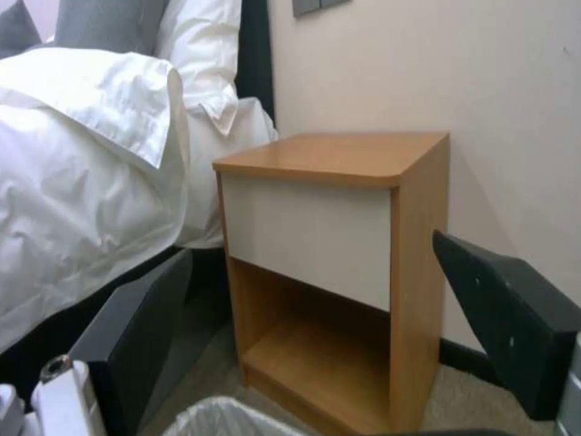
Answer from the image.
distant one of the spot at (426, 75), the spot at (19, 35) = spot at (19, 35)
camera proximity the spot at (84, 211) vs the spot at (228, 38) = spot at (84, 211)
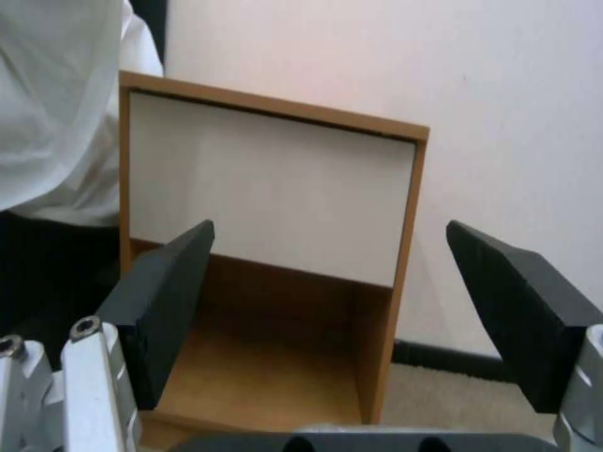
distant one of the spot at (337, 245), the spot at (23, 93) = spot at (337, 245)
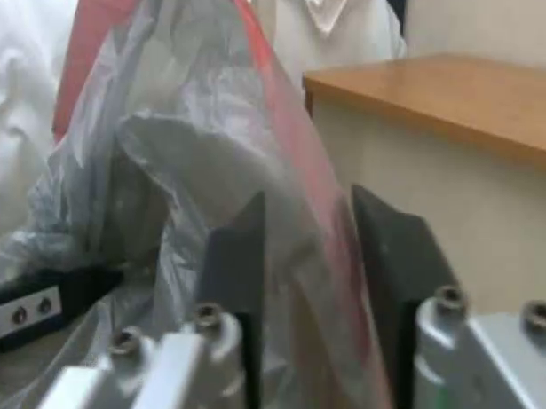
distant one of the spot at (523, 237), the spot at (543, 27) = spot at (543, 27)
